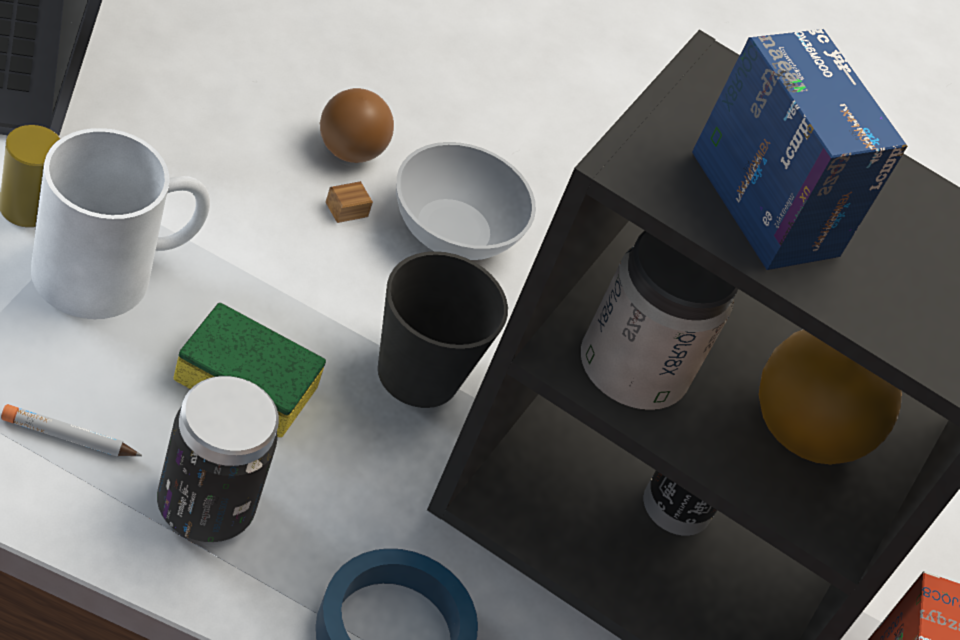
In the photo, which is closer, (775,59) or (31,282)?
(775,59)

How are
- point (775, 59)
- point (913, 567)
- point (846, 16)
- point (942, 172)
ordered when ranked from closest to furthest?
point (775, 59) → point (913, 567) → point (942, 172) → point (846, 16)

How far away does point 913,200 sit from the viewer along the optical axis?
1.080 m

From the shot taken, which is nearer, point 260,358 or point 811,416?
point 811,416

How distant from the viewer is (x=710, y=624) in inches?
49.35

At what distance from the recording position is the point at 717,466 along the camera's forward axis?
1.128m

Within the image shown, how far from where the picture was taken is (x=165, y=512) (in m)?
1.196

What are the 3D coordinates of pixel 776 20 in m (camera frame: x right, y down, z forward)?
(0.269, -0.272, 1.717)

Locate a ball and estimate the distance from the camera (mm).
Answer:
[356,125], 1416 mm

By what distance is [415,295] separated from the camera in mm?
1322

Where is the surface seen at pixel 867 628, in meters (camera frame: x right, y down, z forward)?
(0.266, 0.212, 1.301)

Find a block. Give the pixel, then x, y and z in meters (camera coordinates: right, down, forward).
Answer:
[349, 202], at (-0.097, -0.087, 1.403)

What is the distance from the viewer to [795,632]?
126.8cm

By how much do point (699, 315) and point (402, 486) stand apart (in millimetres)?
291

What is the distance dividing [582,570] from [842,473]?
7.79 inches

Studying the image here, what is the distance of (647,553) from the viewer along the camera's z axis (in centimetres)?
127.7

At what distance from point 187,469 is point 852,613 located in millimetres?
407

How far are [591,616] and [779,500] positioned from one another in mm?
181

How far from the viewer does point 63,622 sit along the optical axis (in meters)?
1.824
